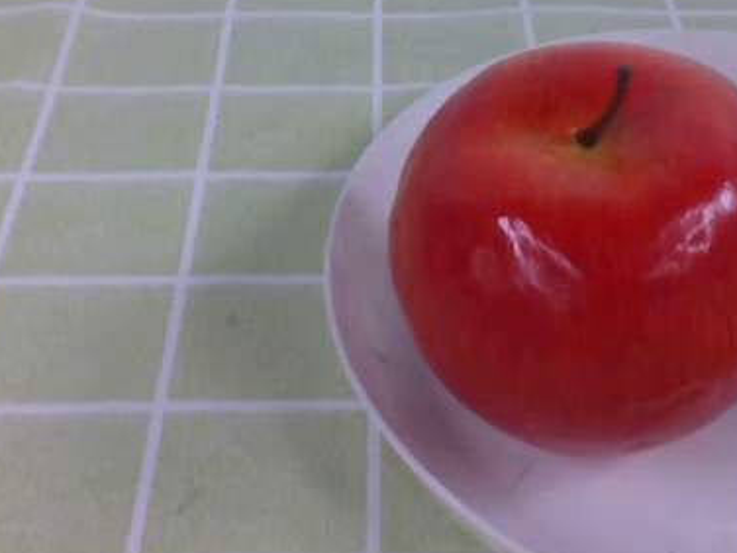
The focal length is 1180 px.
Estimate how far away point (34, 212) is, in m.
0.315
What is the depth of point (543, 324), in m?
0.208
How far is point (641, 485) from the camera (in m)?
0.247
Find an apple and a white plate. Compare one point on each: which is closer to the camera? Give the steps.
Apple: at (598, 224), depth ~ 20.7 cm
White plate: at (638, 534), depth ~ 23.9 cm
Compare the depths: 20.7 < 23.9
Closer: apple
